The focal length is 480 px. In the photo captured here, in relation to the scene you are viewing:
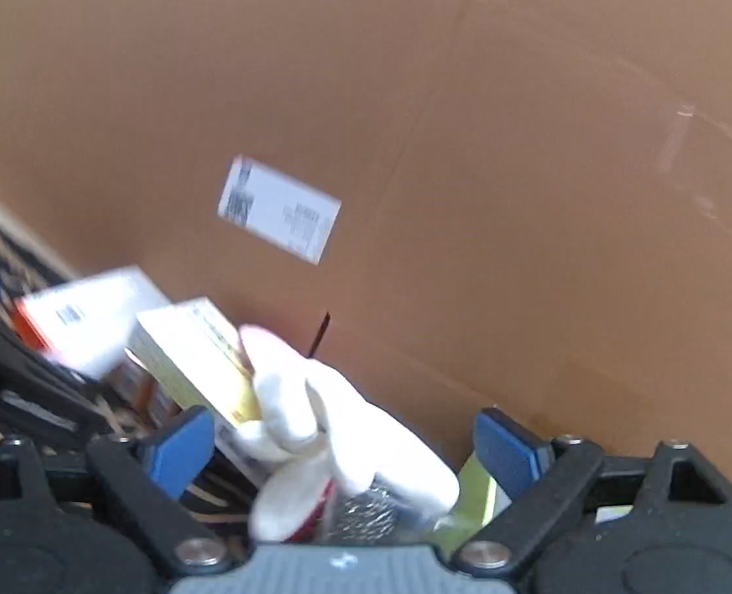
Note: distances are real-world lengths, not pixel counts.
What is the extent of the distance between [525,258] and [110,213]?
300 mm

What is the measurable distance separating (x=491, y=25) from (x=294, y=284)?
196mm

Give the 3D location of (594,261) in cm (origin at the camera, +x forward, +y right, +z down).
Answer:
(24.9, 12.7, -1.9)

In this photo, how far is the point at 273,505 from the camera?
7.51 inches

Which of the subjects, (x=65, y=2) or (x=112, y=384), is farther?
(x=65, y=2)

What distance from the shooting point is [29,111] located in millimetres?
352

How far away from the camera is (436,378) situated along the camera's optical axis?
11.43 inches

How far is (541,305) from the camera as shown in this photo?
0.863ft

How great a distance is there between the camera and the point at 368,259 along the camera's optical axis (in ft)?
0.940

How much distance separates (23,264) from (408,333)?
0.958 ft

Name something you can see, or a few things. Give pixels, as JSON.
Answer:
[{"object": "clear glass", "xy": [374, 512]}, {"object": "glove", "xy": [341, 427]}]

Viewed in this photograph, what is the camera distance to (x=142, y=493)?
6.9 centimetres

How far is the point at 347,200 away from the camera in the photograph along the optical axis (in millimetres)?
282

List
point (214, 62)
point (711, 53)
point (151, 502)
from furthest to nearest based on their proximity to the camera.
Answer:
point (214, 62), point (711, 53), point (151, 502)

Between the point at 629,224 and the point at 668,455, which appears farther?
the point at 629,224

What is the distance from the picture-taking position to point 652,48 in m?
0.210

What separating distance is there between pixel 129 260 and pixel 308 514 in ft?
0.821

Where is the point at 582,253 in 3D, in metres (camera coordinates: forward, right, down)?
(0.250, 0.119, -0.024)
